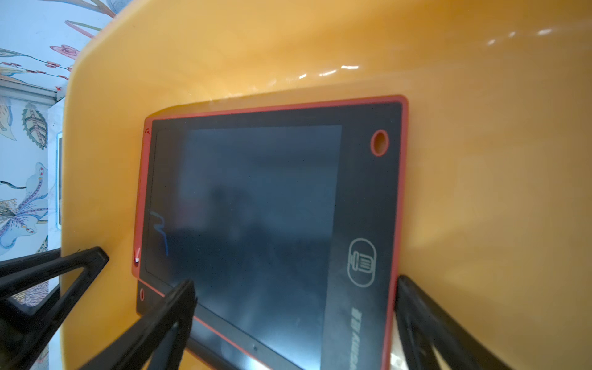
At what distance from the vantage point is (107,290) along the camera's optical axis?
187 mm

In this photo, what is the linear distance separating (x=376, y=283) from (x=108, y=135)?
0.234 metres

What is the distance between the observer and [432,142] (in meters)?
0.089

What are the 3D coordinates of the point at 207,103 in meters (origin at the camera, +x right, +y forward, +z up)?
(-0.062, 0.160, 0.053)

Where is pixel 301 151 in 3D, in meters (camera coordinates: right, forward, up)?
(0.007, 0.115, 0.014)

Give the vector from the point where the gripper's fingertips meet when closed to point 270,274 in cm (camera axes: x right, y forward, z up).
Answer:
(-1.2, 2.8, -0.3)

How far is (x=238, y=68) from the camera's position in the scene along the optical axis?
13.1cm

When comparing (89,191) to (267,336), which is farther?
(89,191)

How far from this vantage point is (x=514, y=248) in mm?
78

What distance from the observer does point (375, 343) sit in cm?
9.1

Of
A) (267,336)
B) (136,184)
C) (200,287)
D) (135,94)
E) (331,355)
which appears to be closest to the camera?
(331,355)

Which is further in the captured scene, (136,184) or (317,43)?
(136,184)

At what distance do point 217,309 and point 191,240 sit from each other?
5.0 centimetres

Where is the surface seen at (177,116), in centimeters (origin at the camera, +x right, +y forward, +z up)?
(-9.4, 17.5, 4.8)

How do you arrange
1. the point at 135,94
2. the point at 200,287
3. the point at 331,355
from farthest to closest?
1. the point at 135,94
2. the point at 200,287
3. the point at 331,355

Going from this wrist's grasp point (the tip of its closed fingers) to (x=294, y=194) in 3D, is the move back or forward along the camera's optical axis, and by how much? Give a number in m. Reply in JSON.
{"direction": "forward", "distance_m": 0.021}

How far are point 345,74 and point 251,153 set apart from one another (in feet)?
0.226

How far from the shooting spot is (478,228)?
0.083m

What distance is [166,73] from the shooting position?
0.490 ft

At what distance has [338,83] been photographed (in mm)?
110

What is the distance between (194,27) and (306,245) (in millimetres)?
124

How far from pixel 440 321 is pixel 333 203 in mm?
56

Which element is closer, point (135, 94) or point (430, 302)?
point (430, 302)

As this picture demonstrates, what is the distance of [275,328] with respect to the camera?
0.396 ft

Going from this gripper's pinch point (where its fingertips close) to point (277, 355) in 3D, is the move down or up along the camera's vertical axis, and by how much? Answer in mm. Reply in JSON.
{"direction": "down", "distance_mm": 45}

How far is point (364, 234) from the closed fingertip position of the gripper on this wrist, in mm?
43

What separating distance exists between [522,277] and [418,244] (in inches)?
1.32
